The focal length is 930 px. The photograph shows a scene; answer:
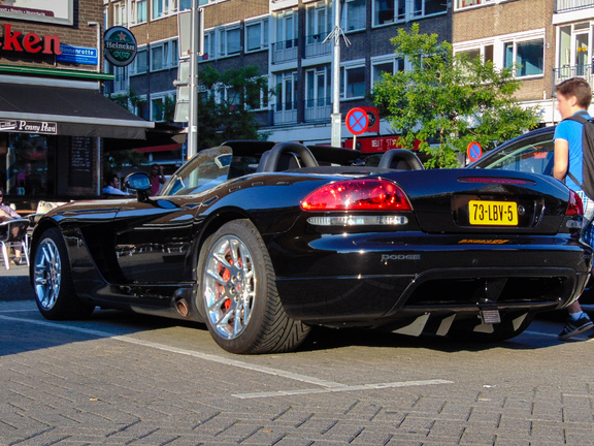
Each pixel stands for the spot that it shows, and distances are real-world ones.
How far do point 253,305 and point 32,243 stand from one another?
3.38 m

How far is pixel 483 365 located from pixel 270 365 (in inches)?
47.5

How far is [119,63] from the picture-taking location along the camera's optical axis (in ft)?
76.8

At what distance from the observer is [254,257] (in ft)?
16.9

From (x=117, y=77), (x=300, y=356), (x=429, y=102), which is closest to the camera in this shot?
(x=300, y=356)

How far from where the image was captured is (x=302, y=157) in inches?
240

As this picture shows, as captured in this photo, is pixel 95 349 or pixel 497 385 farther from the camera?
pixel 95 349

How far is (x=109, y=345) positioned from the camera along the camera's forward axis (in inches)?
233

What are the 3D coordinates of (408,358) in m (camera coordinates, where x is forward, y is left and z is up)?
(5.41, -0.65, -0.79)

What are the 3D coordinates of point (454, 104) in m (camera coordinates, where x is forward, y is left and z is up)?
(30.21, -5.09, 3.82)

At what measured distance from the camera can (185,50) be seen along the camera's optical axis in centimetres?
1703

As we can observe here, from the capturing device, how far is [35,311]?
8.45 meters

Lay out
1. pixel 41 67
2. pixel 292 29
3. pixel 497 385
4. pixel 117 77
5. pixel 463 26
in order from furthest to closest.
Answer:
pixel 117 77 → pixel 292 29 → pixel 463 26 → pixel 41 67 → pixel 497 385

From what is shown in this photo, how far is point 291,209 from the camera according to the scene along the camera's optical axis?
16.3 ft

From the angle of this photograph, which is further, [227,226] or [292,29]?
[292,29]

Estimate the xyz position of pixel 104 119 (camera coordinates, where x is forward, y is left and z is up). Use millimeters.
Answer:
(19226, 3966, 2137)

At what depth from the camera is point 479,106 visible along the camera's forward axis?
100ft

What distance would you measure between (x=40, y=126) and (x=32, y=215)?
3385 mm

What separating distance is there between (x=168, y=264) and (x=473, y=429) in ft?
9.69

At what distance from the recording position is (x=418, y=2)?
38.4m

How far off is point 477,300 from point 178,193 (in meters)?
2.50

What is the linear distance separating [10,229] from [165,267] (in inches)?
339

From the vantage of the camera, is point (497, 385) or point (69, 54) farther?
point (69, 54)
